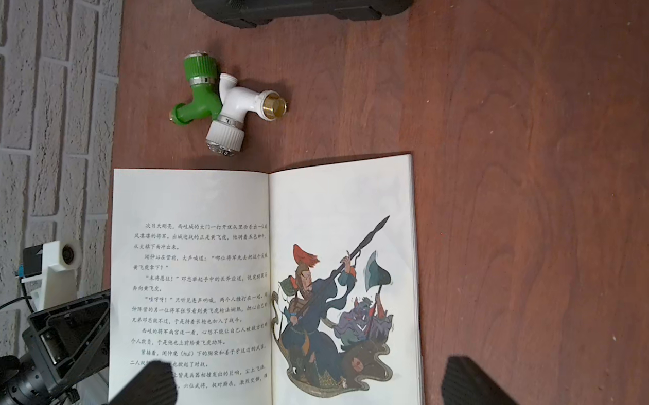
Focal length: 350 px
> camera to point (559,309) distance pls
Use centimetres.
Maybe 21.1 cm.
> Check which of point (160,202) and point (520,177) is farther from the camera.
Point (160,202) is further.
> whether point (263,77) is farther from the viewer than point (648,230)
Yes
